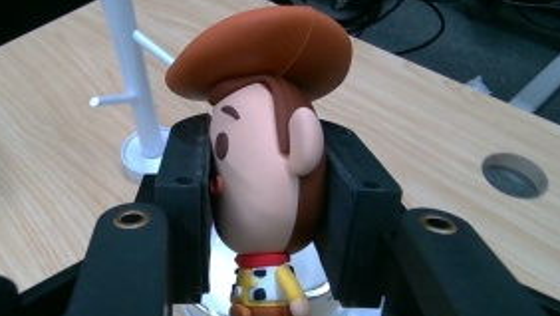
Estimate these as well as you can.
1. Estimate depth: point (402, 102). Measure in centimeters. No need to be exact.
Approx. 45 cm.
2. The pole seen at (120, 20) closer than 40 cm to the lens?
Yes.
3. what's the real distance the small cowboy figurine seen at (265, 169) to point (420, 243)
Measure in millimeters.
Approx. 32 mm.
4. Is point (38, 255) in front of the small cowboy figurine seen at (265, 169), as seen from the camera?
No.
